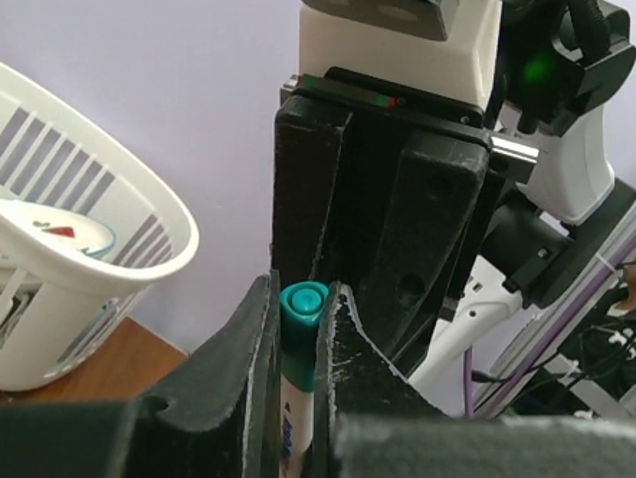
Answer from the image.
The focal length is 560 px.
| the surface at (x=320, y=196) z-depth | 164 millimeters. |
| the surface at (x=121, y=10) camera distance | 687 millimeters. |
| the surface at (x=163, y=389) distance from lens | 82 millimeters. |
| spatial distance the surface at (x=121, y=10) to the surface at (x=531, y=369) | 708 millimeters. |
